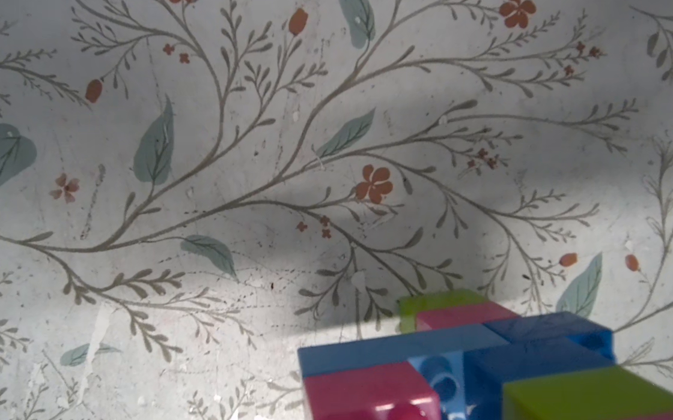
Question: Give me the range from the camera to the spot at pixel (231, 198).
(A) 13.3 inches (B) 27.3 inches (C) 6.5 inches
Answer: (C) 6.5 inches

Question: From the camera, how far is the spot at pixel (100, 312)?
(A) 2.8 inches (B) 6.1 inches
Answer: (B) 6.1 inches

Question: Estimate the camera's range to the spot at pixel (490, 261).
(A) 7.4 inches (B) 4.3 inches
Answer: (A) 7.4 inches

